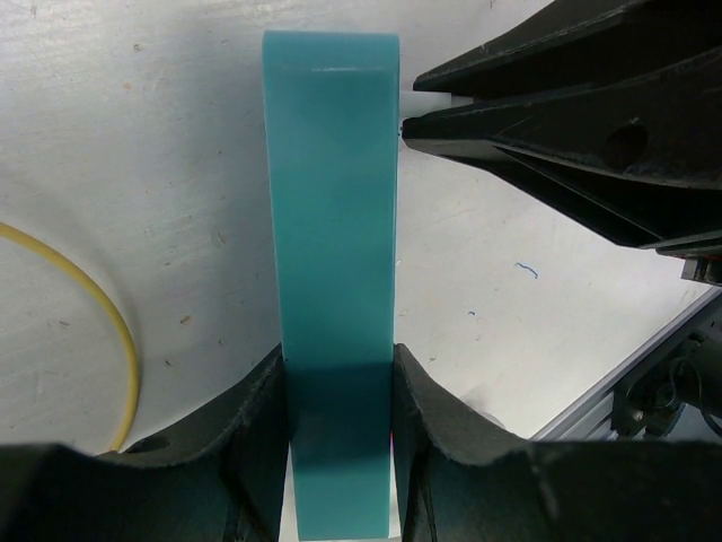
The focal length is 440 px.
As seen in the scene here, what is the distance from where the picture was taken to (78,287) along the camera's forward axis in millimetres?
125

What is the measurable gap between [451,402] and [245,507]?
4.4cm

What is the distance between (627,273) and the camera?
1.028 ft

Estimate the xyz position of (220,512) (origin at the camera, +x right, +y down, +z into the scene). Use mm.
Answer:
(-22, 35, 64)

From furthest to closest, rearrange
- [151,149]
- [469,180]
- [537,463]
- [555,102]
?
[469,180]
[151,149]
[555,102]
[537,463]

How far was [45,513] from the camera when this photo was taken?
3.4 cm

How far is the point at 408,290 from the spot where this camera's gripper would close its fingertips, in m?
0.059

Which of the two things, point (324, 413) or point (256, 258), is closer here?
point (324, 413)

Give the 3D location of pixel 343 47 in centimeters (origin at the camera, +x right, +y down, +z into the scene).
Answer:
(-0.5, -4.9, 9.5)

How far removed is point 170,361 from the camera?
0.480 ft

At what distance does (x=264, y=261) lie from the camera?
15.5 centimetres

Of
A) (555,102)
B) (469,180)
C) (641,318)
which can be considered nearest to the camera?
(555,102)

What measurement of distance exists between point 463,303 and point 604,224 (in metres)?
0.099

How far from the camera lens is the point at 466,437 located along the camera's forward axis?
0.072m

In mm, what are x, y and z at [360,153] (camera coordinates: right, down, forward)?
(-2, -28, 102)

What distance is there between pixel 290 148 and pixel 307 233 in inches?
0.80

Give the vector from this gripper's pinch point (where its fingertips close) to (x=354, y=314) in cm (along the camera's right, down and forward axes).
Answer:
(0.5, -1.4, -3.1)

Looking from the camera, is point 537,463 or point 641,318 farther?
point 641,318

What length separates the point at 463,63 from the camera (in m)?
0.122

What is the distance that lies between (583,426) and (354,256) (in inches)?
12.46

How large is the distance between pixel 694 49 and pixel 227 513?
0.403 feet

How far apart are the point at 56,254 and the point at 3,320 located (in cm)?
2.2

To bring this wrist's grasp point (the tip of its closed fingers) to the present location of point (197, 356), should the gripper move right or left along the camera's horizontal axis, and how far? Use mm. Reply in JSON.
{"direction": "left", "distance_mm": 51}

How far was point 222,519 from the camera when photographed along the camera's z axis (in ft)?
0.215

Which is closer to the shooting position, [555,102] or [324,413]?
[555,102]

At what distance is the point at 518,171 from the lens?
13.5 centimetres

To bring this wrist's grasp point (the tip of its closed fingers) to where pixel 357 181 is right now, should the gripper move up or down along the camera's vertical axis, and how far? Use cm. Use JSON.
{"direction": "up", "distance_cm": 4.6}
